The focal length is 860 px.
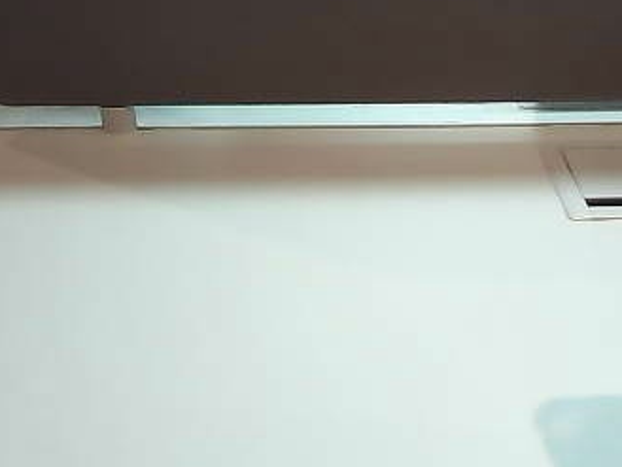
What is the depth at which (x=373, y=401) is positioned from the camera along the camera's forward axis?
14.35 inches

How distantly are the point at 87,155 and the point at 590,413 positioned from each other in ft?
1.319

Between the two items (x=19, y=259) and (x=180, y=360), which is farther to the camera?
(x=19, y=259)

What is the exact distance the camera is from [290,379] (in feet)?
1.255

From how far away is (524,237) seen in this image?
48.4 cm

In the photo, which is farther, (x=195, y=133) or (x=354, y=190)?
(x=195, y=133)

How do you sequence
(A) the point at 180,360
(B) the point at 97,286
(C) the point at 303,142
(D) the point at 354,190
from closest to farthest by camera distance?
(A) the point at 180,360
(B) the point at 97,286
(D) the point at 354,190
(C) the point at 303,142

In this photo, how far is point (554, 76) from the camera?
60.8cm

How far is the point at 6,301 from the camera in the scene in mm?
457

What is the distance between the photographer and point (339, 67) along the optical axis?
0.617m

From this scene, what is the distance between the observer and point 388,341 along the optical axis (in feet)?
1.319

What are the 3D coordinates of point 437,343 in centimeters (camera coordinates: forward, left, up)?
(39.9, -5.9, -5.2)

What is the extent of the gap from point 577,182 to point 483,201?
0.070 meters

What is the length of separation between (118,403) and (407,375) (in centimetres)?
12.3

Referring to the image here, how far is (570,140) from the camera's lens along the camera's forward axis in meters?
0.607

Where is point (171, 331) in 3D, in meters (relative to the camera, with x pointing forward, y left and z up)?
(0.423, 0.066, -0.047)

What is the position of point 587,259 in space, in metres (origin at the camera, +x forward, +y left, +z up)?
(0.456, -0.151, -0.015)

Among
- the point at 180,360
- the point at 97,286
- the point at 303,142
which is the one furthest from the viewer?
the point at 303,142

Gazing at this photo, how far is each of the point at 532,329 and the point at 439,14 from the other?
27.3 centimetres

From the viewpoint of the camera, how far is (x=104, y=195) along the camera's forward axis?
22.18 inches

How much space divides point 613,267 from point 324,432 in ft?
0.644

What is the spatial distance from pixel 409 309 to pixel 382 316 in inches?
0.57
